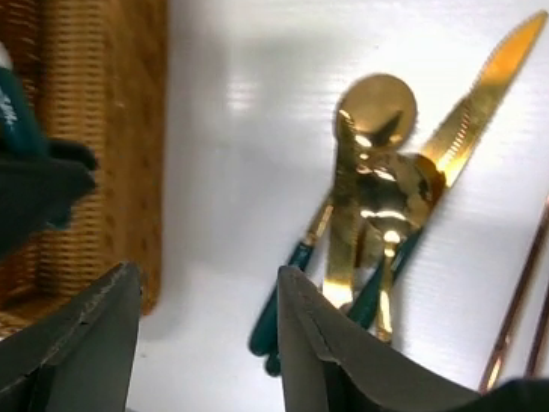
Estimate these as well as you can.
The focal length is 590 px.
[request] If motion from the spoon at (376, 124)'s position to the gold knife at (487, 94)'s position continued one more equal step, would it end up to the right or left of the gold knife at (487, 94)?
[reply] right
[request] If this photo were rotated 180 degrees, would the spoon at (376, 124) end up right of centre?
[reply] no
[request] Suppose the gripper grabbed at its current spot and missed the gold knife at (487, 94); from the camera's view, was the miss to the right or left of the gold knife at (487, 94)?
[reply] left
